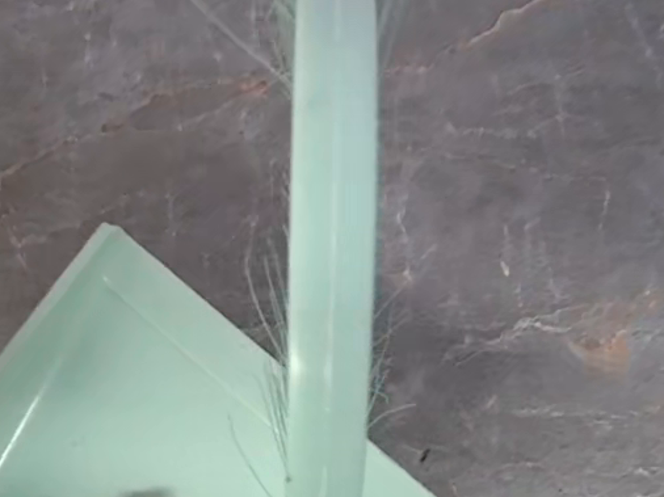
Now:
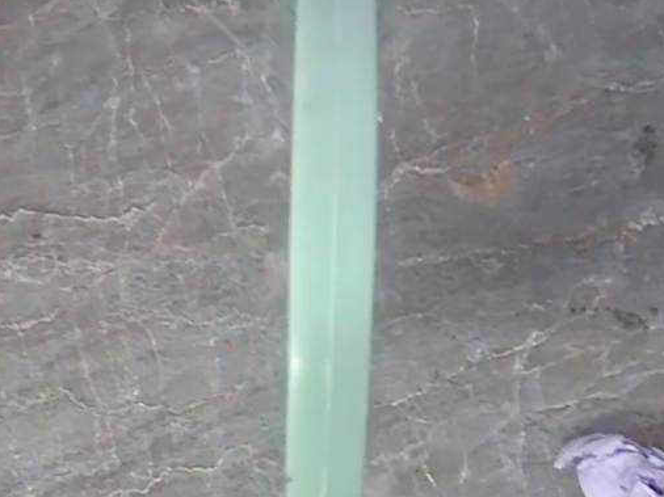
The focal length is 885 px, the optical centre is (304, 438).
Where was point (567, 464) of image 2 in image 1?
out of view
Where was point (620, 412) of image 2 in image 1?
out of view
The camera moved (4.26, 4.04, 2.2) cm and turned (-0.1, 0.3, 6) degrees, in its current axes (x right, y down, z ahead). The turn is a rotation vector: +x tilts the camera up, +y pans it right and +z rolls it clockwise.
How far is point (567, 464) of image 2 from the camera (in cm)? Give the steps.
In image 1: out of view, so can't triangulate
Depth by eye ≈ 28.5 cm
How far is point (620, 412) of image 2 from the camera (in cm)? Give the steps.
In image 1: out of view, so can't triangulate
Depth by eye ≈ 29.3 cm
